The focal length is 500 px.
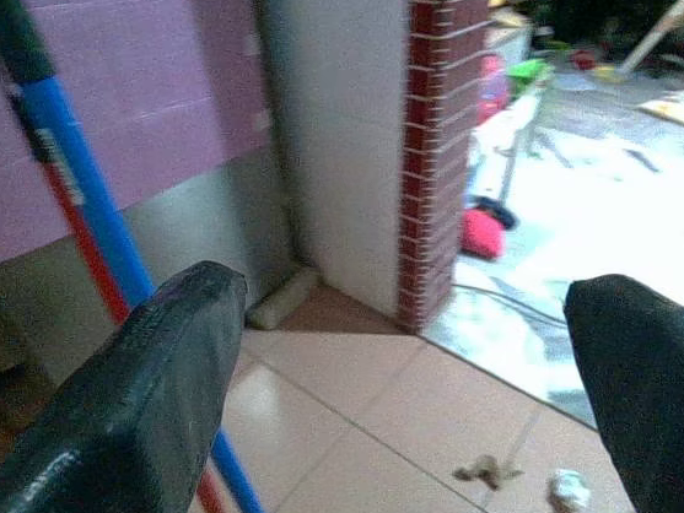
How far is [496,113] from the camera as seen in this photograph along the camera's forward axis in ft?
3.85

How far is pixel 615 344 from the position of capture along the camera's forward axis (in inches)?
3.19

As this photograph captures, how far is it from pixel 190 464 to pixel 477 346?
112.5 cm

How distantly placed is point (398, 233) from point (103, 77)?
2.005 feet

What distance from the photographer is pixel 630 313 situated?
78 millimetres

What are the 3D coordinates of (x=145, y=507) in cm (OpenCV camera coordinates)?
(-2.5, 3.2, 6.3)

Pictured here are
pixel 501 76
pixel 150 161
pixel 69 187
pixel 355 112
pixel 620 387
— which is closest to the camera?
pixel 620 387

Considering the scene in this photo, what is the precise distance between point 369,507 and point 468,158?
70.1 cm

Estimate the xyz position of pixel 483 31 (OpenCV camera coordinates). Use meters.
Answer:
(0.254, -0.405, 0.881)

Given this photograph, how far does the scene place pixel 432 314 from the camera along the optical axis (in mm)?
1200

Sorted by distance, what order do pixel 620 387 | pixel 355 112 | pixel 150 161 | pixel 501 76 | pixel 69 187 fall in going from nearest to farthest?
pixel 620 387
pixel 69 187
pixel 150 161
pixel 355 112
pixel 501 76

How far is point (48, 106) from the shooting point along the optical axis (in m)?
0.28

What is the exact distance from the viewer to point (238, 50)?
89.5cm

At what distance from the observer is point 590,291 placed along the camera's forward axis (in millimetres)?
90

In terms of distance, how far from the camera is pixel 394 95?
899 mm

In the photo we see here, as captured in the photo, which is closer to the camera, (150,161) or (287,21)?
(150,161)

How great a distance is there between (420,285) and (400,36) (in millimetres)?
512

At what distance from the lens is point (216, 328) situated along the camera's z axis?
8.3 centimetres

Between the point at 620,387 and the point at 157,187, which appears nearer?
the point at 620,387

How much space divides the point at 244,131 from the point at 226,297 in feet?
3.06

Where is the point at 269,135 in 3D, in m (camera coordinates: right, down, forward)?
(-0.147, -0.248, 1.022)

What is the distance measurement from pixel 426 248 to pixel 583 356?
3.105 feet
